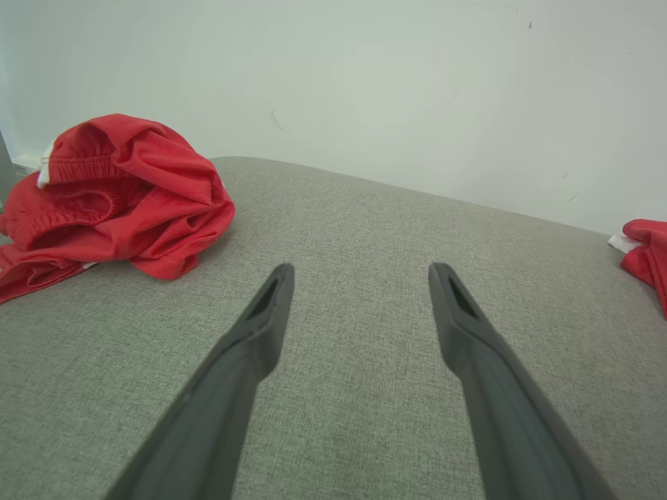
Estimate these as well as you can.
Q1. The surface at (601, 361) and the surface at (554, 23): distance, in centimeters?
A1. 49.6 centimeters

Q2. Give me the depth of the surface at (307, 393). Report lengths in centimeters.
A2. 19.6 centimeters

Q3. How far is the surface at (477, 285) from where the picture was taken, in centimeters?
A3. 27.6 centimeters

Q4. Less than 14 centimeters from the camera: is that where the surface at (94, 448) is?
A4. no

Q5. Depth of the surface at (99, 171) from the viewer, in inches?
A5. 9.5 inches

